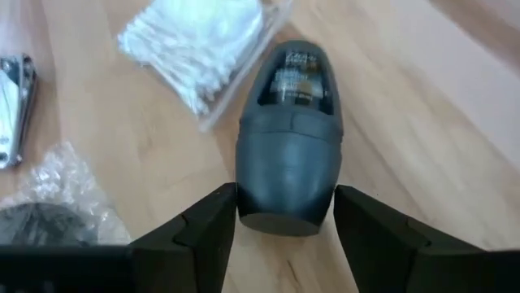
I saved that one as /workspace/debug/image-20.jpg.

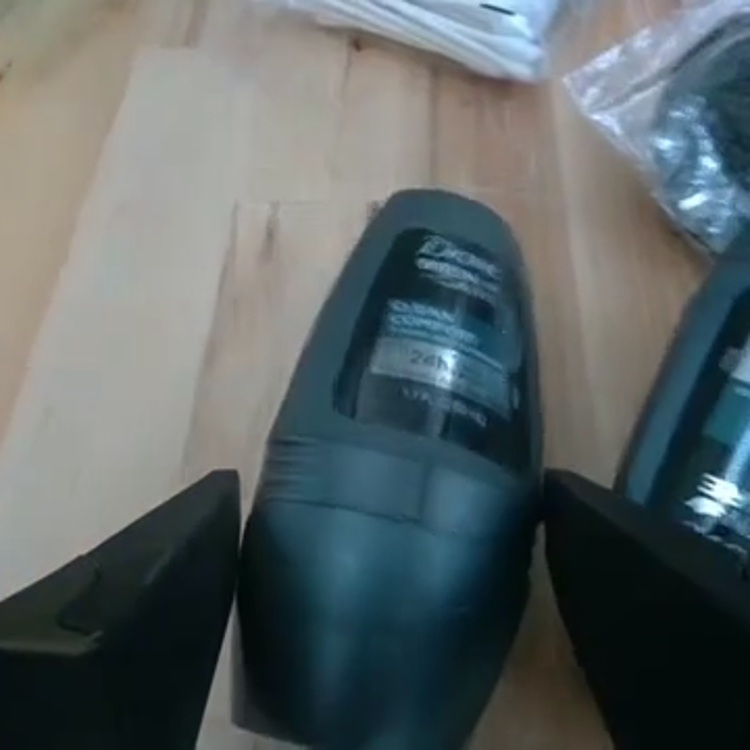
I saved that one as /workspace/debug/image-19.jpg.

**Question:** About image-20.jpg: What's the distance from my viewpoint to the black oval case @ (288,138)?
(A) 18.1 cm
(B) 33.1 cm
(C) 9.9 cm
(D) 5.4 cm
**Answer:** C

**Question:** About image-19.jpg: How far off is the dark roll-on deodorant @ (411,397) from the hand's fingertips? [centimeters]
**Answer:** 1.7 cm

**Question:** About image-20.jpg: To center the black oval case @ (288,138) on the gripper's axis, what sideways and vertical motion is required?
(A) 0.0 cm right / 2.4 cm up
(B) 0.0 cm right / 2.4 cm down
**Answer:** A

